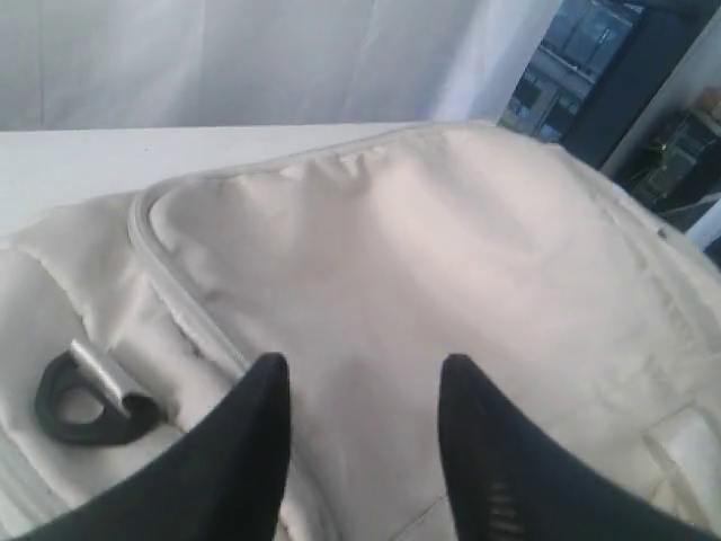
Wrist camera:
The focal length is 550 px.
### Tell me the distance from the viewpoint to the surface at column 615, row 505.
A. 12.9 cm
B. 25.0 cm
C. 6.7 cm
C.

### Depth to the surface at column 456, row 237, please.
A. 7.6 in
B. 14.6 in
B.

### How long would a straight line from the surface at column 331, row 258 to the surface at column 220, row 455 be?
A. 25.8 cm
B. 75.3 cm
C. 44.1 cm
A.

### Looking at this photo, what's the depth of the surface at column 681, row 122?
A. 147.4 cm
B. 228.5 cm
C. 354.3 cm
B.

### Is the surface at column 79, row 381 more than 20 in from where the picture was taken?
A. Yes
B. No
B.

